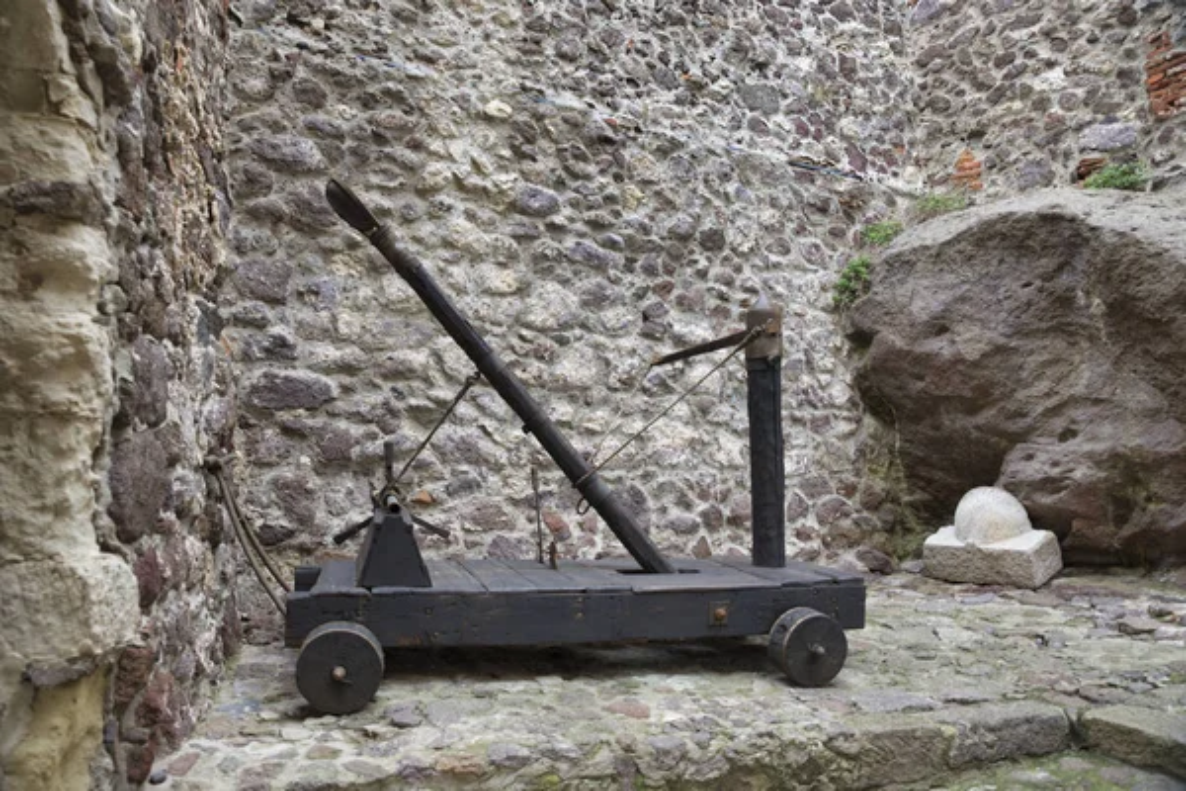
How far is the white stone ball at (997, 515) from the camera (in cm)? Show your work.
Opposite edges: (953, 524), (1032, 525)
Actual size ≈ 39.8 cm
Size in the image = √((1032 − 953)² + (525 − 524)²) = 79 px
Focal length ≈ 920 px
Distance = focal length × actual size ÷ size in the image = 920 × 39.8 ÷ 79 = 463.5 cm
